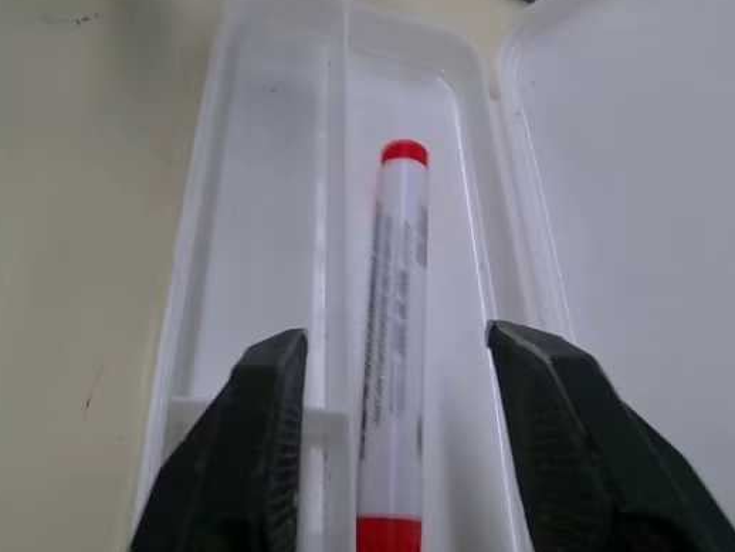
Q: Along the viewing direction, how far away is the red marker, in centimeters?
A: around 13.2 cm
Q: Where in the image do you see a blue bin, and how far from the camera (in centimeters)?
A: blue bin not found
